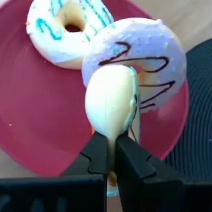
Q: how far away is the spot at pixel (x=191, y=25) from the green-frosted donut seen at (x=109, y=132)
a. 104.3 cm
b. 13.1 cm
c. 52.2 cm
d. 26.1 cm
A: d
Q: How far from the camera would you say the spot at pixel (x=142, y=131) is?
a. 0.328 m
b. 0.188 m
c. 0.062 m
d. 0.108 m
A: b
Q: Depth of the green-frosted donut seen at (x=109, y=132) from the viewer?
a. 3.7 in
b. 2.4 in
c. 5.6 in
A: a
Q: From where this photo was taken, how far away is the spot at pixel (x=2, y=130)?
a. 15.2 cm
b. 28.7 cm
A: a
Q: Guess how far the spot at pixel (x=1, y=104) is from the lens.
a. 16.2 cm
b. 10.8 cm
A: a
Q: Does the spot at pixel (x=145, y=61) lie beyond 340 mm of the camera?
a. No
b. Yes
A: a
